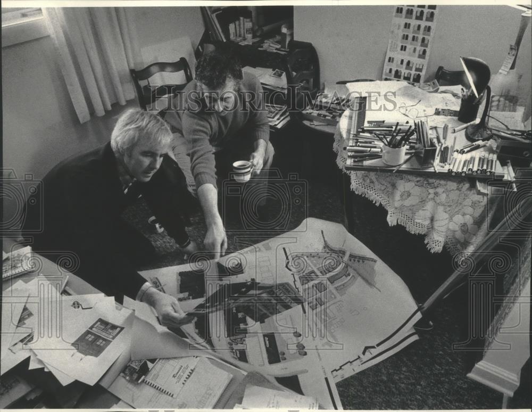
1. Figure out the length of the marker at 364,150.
Tip to tip, the marker at 364,150 measures about 15 cm.
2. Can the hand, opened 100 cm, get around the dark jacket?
yep
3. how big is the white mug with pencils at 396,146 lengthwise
At its longest, the white mug with pencils at 396,146 measures roughly 18 cm.
